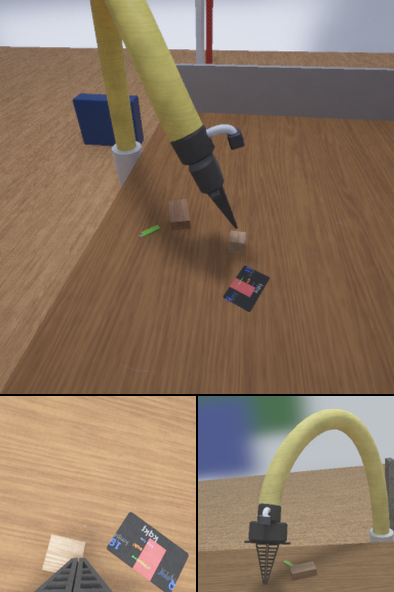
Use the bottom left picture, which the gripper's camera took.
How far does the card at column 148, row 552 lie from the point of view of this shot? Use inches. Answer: 9.3 in
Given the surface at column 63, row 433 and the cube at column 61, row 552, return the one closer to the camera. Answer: the cube at column 61, row 552
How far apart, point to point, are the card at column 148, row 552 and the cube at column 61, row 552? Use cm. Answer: 10.4 cm
